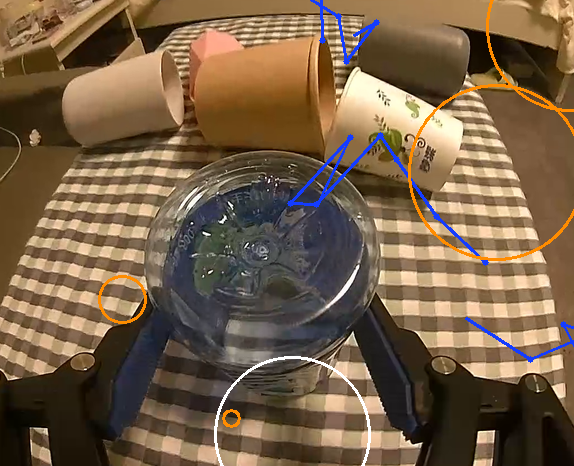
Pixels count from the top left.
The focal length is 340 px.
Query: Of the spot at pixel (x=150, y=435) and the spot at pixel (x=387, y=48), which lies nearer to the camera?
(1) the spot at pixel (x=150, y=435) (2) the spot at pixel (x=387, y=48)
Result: 1
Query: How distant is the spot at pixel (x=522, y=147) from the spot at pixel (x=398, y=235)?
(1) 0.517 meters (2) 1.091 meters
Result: 2
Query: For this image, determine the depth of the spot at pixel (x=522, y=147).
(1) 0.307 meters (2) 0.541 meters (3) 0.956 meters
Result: 3
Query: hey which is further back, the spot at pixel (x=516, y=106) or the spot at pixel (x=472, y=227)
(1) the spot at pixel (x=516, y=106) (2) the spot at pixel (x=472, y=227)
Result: 1
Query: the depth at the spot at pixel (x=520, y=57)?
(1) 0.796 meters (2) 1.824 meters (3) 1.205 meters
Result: 3
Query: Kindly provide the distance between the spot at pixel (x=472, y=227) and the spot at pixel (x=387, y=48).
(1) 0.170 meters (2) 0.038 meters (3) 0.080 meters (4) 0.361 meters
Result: 1
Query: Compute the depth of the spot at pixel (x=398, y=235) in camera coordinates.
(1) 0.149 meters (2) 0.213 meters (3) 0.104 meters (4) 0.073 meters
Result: 2
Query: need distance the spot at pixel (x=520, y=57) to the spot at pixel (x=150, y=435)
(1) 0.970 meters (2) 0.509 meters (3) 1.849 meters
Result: 3
